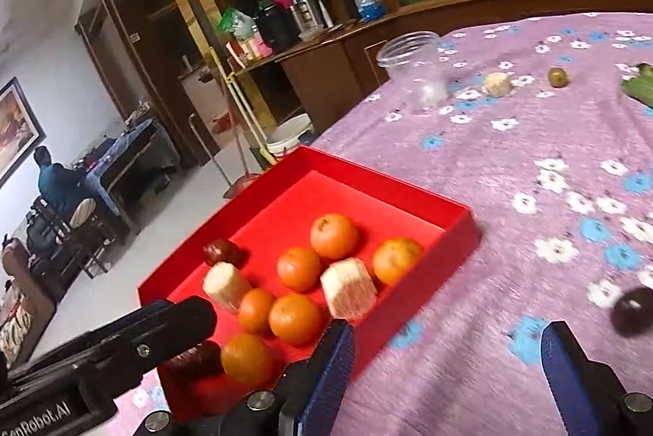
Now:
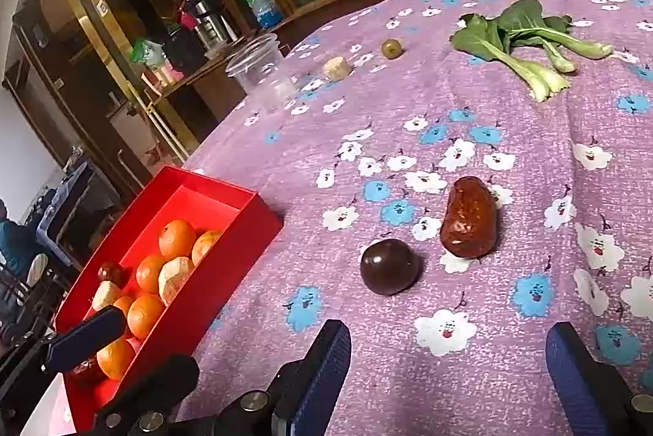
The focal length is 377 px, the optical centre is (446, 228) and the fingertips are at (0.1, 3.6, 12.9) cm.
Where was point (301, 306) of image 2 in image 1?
[528, 337]
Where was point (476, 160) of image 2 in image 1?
out of view
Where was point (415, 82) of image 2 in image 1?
[595, 121]
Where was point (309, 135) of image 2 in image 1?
[486, 150]
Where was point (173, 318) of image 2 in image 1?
[364, 331]
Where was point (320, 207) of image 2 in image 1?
[528, 234]
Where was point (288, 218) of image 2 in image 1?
[490, 238]
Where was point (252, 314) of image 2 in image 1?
[469, 339]
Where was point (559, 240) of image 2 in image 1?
out of view
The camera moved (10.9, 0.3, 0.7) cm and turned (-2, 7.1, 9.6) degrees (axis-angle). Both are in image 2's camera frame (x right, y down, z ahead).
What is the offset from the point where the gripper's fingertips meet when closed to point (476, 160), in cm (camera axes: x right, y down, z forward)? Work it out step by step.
In image 1: out of view, so can't triangulate
Estimated depth ~ 22.0 cm
Right of the camera = (x - centre x) * depth / focal length = (476 - 446) * 22.0 / 377 = 1.8 cm
Down from the camera = (y - centre y) * depth / focal length = (160 - 228) * 22.0 / 377 = -4.0 cm
Offset = (right, down, depth) - fingertips = (1.8, -4.0, 22.0) - (0.1, 3.6, 12.9) = (1.7, -7.6, 9.1) cm
Would closing now pinch that exact spot? no
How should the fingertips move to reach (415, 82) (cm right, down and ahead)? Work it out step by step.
In image 1: (595, 121)
Lens distortion: too large to triangulate
Estimated depth ~ 32.6 cm
Right of the camera ~ -2.9 cm
Down from the camera ~ -13.3 cm
Offset = (right, down, depth) - fingertips = (-2.9, -13.3, 32.6) - (0.1, 3.6, 12.9) = (-3.0, -16.9, 19.7) cm
Would closing now pinch that exact spot? no
